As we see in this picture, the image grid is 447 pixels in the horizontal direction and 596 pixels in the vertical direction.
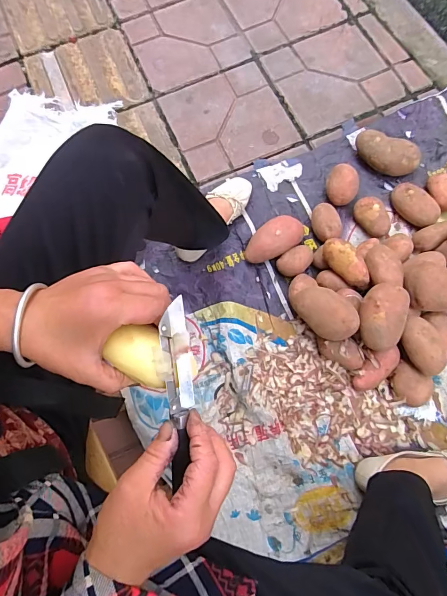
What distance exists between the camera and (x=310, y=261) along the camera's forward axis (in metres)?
0.774

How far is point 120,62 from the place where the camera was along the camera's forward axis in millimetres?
1010

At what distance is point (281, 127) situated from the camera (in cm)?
92.0

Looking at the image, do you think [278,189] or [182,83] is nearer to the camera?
[278,189]

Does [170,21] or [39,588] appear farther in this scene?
[170,21]

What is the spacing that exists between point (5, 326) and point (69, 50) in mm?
1064

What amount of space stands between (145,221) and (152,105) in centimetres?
65.4

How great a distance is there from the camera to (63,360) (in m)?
0.284

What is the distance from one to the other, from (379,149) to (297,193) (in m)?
0.205

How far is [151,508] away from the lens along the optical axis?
258 millimetres

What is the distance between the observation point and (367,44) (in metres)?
0.975

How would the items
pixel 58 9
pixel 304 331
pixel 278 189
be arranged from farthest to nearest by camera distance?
pixel 58 9 > pixel 278 189 > pixel 304 331

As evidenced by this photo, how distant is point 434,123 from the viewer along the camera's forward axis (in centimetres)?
88.4

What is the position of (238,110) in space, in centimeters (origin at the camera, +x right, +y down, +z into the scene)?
(4.0, -49.1, 94.6)

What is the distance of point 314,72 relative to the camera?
0.962 m

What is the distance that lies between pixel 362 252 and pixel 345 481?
1.503ft

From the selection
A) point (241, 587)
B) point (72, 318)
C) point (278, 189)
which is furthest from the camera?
point (278, 189)

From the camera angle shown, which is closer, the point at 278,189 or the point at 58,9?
the point at 278,189

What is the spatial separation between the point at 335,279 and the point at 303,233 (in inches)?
5.15

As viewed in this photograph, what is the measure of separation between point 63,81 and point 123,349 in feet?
3.287

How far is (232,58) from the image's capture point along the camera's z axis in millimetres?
984

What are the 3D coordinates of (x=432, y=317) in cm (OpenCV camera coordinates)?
(41.0, 3.8, 70.7)

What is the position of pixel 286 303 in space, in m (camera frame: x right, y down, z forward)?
(0.140, 0.013, 0.796)
